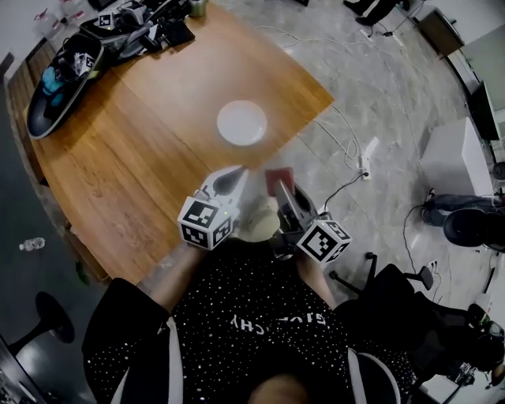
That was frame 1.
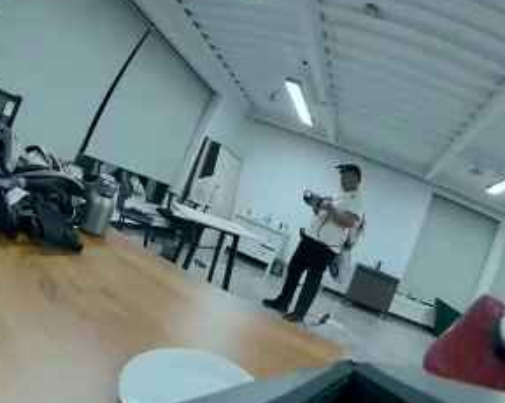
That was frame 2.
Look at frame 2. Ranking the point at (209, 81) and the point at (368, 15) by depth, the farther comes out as the point at (209, 81).
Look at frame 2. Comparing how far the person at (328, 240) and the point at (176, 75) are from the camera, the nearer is the person at (328, 240).
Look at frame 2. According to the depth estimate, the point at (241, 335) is 1.5 ft from the camera.
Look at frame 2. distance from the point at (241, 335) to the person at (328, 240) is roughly 7.5 ft
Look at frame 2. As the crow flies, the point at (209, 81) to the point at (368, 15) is 9.9 ft.
